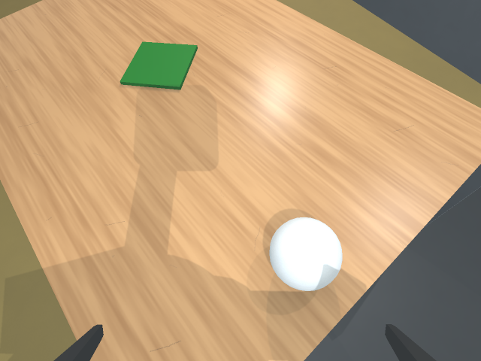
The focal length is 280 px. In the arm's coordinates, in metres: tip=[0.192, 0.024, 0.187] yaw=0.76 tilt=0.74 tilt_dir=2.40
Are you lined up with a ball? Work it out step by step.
Ball: pixel (306, 253)
Going straight down, the gripper lands at: (253, 335)
Offset right in the picture ≈ 0.034 m
Offset up in the picture ≈ 0.042 m
Picture right, in the arm's axes = (cos(yaw), sin(yaw)) = (cos(0.76), sin(0.76)) = (0.725, 0.689)
Picture up, in the arm's axes = (-sin(yaw), cos(yaw)) = (-0.689, 0.725)
Move = offset right * picture right + offset up * picture up = 0.034 * (0.725, 0.689) + 0.042 * (-0.689, 0.725) = (-0.004, 0.054) m
Target = tip + move = (0.192, 0.024) + (-0.004, 0.054) = (0.188, 0.078) m
Length of the move = sqrt((-0.004)^2 + 0.054^2) = 0.054 m
Lined up (within 0.02 m)? 0.054 >= 0.02, so no
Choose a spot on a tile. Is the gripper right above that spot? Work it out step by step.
Tile: pixel (159, 65)
Going straight down, the gripper lands at: (253, 335)
Offset right in the picture ≈ -0.102 m
Offset up in the picture ≈ 0.274 m
Picture right, in the arm's axes = (cos(yaw), sin(yaw)) = (cos(0.76), sin(0.76)) = (0.725, 0.689)
Picture up, in the arm's axes = (-sin(yaw), cos(yaw)) = (-0.689, 0.725)
Move = offset right * picture right + offset up * picture up = -0.102 * (0.725, 0.689) + 0.274 * (-0.689, 0.725) = (-0.263, 0.128) m
Target = tip + move = (0.192, 0.024) + (-0.263, 0.128) = (-0.071, 0.152) m
Length of the move = sqrt((-0.263)^2 + 0.128^2) = 0.292 m
Lined up (within 0.02 m)? 0.292 >= 0.02, so no
